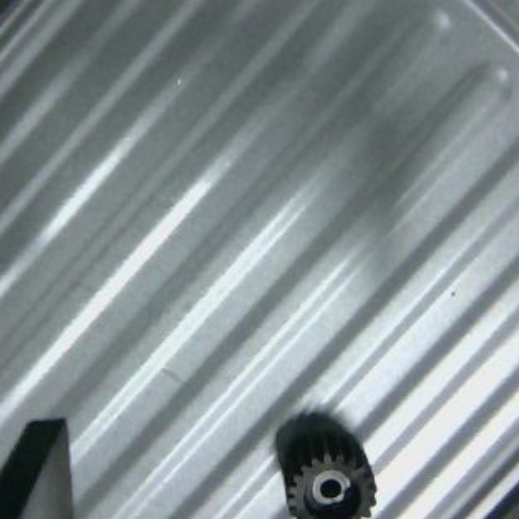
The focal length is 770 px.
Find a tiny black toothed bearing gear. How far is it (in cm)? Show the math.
Pixel: (329, 478)
Endpoints: (285, 482), (368, 467)
Apparent span = √((368 − 285)² + (482 − 467)²) = 84 px
True span ≈ 2.0 cm
Distance = focal length × true span ÷ apparent span = 770 × 2.0 ÷ 84 = 18.3 cm
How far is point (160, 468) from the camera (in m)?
0.19
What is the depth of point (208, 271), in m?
0.19
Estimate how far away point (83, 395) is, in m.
0.19
